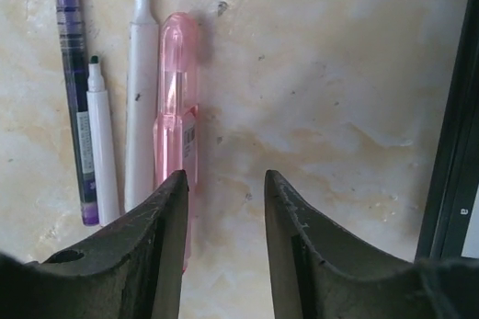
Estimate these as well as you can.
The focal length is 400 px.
Along the gripper's forward direction, how far do the fingertips have left to the white marker @ x=143, y=31? Measure in cm. Answer in a sentence.
That'd be 5 cm.
What lateral offset do the fingertips have to make up to be aligned with the white marker @ x=143, y=31? Measure in cm. Tell me briefly.
3 cm to the left or so.
